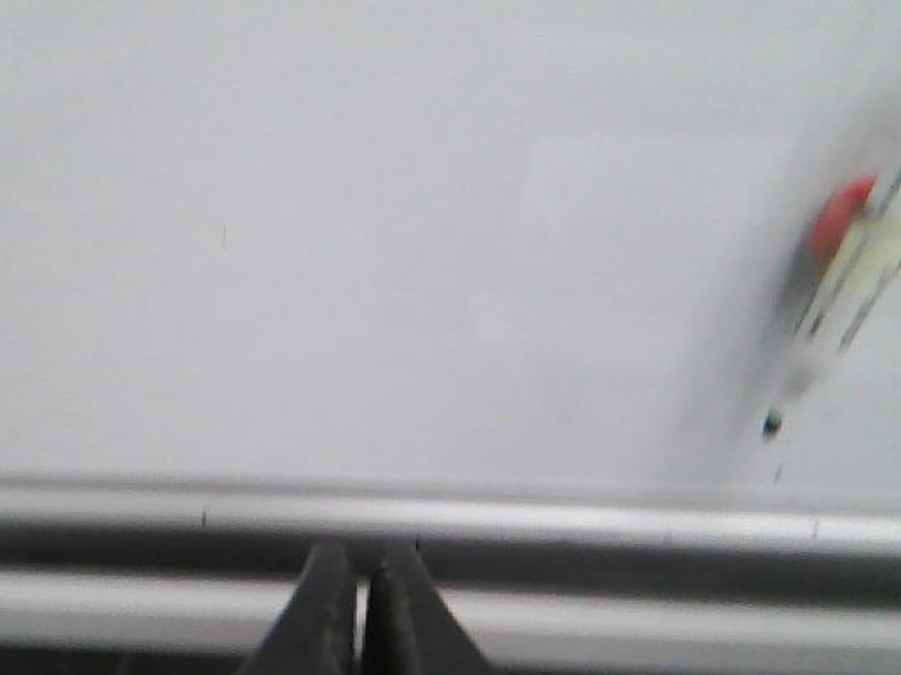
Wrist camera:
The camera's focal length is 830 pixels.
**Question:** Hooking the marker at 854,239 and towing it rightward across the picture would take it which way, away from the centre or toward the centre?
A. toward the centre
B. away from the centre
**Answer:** B.

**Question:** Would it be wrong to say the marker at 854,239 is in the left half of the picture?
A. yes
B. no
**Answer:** A.

